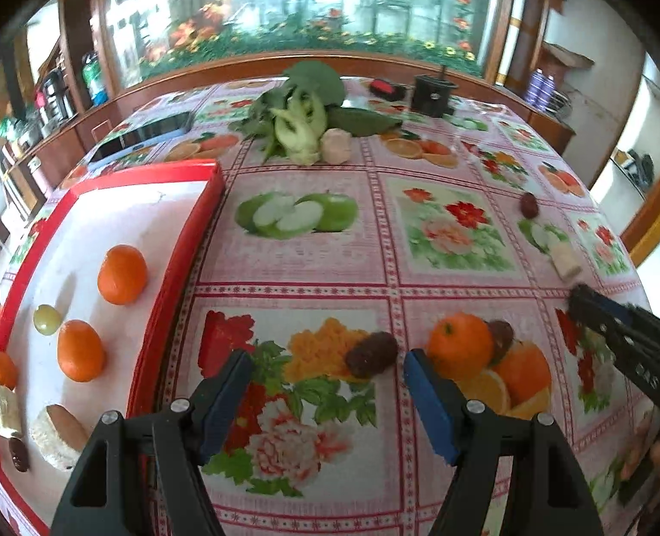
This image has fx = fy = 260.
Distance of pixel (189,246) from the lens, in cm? Pixel (189,246) sits 13.4 centimeters from the camera.
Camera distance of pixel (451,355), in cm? In camera coordinates, pixel (451,355) has a depth of 10.1 centimeters.
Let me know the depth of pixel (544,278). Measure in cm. The camera sees pixel (544,278) at a depth of 16.4 centimeters.
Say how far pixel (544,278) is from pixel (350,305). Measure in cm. The straight-line distance between pixel (544,278) and pixel (350,305) is 16.8 centimeters.
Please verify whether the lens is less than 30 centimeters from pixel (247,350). yes
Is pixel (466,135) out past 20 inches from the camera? no
